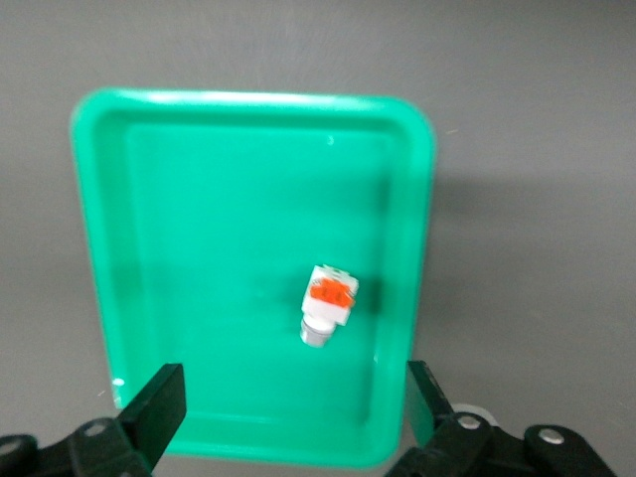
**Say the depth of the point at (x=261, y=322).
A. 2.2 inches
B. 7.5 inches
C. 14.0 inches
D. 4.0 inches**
C

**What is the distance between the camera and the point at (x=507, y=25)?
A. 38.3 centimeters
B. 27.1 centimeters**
B

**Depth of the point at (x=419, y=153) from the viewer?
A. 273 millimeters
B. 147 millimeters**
A

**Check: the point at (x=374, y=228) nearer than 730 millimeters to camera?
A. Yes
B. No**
A

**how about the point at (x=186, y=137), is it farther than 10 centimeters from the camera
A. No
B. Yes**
B

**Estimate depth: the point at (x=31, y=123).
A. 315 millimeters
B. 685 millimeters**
A

